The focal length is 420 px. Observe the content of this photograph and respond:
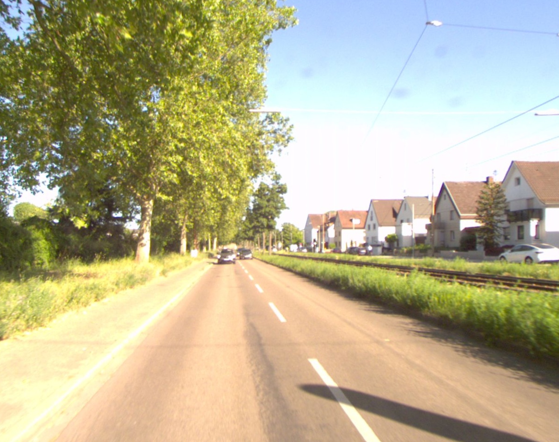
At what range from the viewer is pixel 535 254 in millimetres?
31285

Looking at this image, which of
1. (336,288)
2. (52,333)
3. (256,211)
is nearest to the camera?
(52,333)

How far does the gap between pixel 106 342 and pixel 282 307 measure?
5726mm

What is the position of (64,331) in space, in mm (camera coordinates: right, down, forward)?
(-4113, 2096, 7440)

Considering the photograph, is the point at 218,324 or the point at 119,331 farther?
the point at 218,324

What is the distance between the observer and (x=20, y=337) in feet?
21.1

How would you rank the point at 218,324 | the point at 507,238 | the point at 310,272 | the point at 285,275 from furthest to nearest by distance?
the point at 507,238 > the point at 285,275 > the point at 310,272 > the point at 218,324

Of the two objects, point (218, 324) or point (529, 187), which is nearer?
point (218, 324)

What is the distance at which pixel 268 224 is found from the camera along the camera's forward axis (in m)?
56.6

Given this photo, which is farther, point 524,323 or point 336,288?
point 336,288

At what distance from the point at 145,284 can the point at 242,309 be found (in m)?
6.50

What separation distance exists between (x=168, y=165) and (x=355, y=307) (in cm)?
1078

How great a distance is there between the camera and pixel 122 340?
23.0ft

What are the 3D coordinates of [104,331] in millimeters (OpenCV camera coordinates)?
(-3406, 2135, 7637)

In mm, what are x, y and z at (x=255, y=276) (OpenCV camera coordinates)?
(-1521, 3104, 23178)

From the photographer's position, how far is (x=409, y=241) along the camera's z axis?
2888 inches

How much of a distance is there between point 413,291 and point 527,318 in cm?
310

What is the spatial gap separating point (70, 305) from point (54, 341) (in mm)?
2028

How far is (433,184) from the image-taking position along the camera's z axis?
55402 millimetres

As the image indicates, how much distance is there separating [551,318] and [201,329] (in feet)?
19.2

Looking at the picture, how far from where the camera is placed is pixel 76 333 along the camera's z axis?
24.4 ft

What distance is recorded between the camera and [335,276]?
16.1 meters

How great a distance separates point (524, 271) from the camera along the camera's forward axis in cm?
2062
